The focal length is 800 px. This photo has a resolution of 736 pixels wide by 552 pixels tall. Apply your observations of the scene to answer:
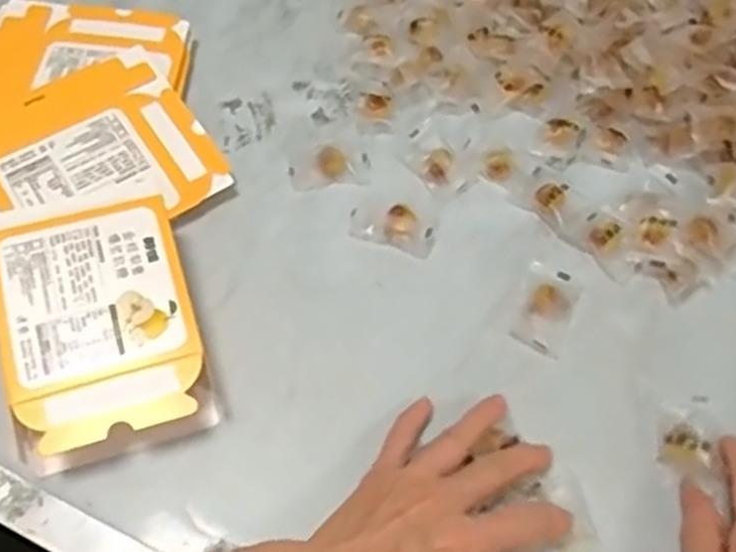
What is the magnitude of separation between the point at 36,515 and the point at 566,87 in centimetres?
44.1

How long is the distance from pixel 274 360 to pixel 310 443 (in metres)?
0.06

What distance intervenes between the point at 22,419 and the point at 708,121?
0.47 meters

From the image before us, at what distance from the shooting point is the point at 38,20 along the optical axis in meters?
0.58

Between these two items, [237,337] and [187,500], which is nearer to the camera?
[187,500]

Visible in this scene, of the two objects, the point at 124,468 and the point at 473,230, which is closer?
the point at 124,468

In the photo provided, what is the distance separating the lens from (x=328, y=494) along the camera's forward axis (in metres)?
0.44

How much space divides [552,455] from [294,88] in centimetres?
32.0

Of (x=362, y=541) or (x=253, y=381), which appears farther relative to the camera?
(x=253, y=381)

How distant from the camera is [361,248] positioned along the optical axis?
521 mm

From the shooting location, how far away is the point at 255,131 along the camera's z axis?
56.8 centimetres

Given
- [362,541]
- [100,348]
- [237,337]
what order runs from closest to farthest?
[362,541] < [100,348] < [237,337]

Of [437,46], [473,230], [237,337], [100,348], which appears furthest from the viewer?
[437,46]

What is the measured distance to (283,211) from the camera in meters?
0.53

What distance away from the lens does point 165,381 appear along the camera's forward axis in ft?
1.40

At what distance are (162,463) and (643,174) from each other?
0.37m

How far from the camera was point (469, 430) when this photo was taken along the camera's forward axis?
433mm

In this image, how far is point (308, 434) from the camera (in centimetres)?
45.5

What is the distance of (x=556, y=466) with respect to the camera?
452 millimetres

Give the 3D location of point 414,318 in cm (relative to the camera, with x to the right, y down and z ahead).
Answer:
(2.9, 2.6, 49.4)

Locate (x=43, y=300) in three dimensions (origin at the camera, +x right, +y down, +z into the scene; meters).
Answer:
(-0.181, 0.014, 0.440)

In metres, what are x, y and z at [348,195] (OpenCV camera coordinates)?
(-0.013, -0.054, 0.539)
